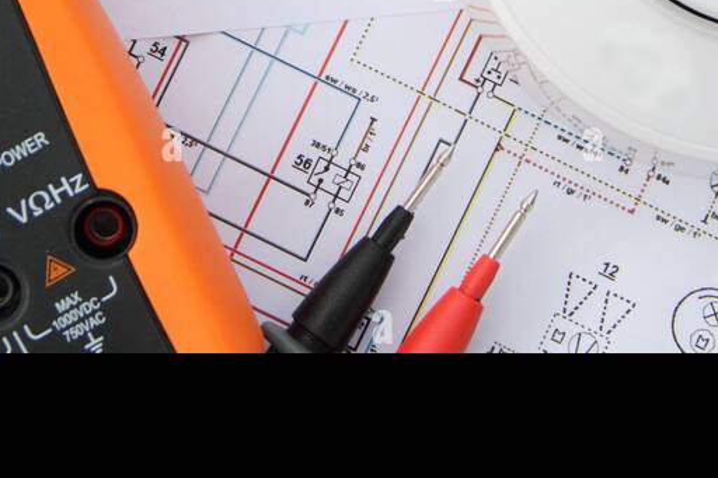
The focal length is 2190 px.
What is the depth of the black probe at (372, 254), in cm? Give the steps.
Edges: (452, 154), (266, 342)
Real size ≈ 4.4 cm
Size in pixels = √((452 - 266)² + (342 - 154)²) = 264 px
Depth = focal length · real size / size in pixels = 2190 · 4.4 / 264 = 36.5 cm
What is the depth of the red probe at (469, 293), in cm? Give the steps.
Edges: (537, 194), (397, 352)
Real size ≈ 3.5 cm
Size in pixels = √((537 - 397)² + (352 - 194)²) = 211 px
Depth = focal length · real size / size in pixels = 2190 · 3.5 / 211 = 36.3 cm
